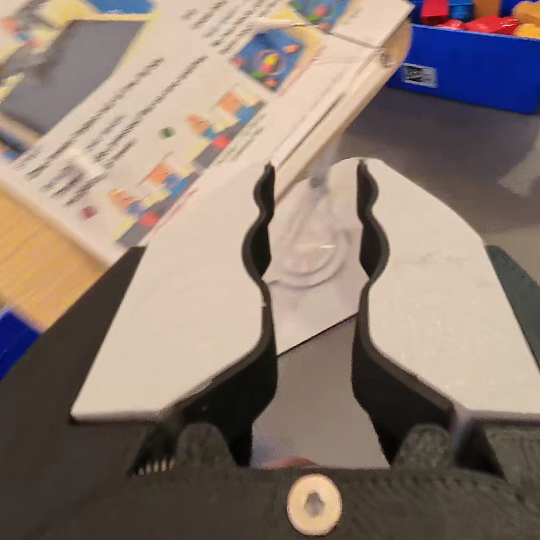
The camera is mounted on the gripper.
Who's farther from the camera here, the surface at x=241, y=47 or the surface at x=522, y=101? Answer in a sentence. The surface at x=522, y=101 is the more distant one.
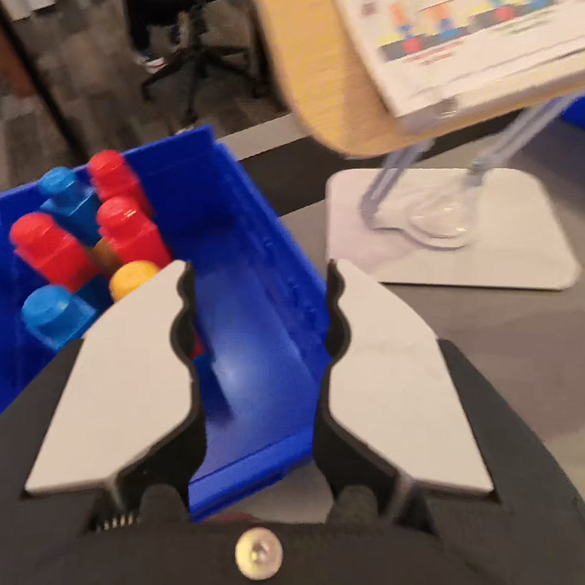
Who's farther from the camera here, the surface at x=39, y=262 or the surface at x=72, y=72? Answer in a sentence. The surface at x=72, y=72 is the more distant one.
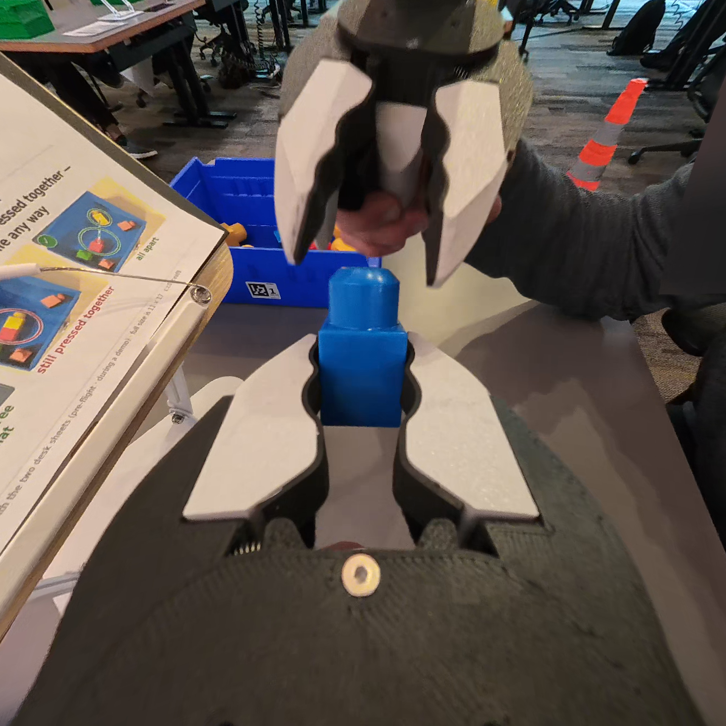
Who's farther from the camera here, the surface at x=69, y=137 or the surface at x=452, y=394? Answer in a sentence. The surface at x=69, y=137 is the more distant one.
